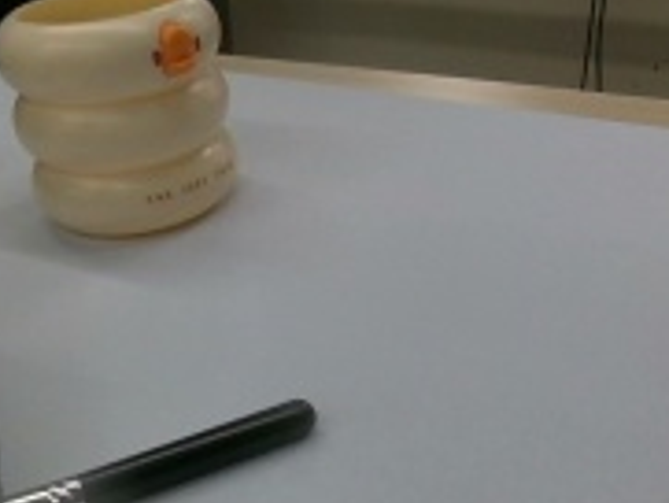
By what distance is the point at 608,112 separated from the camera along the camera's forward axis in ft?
1.721

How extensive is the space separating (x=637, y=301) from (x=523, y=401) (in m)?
0.075

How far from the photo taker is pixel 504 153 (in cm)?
43.4

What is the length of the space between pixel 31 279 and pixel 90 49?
10.3 cm

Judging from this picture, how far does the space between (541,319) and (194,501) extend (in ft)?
0.472

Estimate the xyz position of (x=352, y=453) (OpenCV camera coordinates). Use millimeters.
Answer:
(6, 62, 242)

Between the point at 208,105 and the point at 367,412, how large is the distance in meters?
0.177

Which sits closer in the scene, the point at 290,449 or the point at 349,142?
the point at 290,449

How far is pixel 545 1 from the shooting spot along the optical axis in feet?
5.045

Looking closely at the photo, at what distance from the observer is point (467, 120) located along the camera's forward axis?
482 mm

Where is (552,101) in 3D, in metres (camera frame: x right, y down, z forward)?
(0.145, -0.099, 0.552)

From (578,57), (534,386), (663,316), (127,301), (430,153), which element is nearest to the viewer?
(534,386)

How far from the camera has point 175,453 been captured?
23.5 cm

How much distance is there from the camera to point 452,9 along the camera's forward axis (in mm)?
1620

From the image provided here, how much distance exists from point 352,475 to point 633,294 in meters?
0.140

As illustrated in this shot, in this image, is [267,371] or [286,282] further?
[286,282]

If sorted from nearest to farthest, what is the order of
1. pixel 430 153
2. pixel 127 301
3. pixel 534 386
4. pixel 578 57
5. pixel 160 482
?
pixel 160 482 → pixel 534 386 → pixel 127 301 → pixel 430 153 → pixel 578 57

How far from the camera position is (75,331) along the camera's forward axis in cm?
31.5

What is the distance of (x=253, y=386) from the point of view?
275mm

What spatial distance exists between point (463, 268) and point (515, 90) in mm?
282

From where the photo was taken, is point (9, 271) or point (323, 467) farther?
point (9, 271)

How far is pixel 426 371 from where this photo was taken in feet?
0.903

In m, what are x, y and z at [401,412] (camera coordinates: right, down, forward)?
(0.021, 0.052, 0.258)
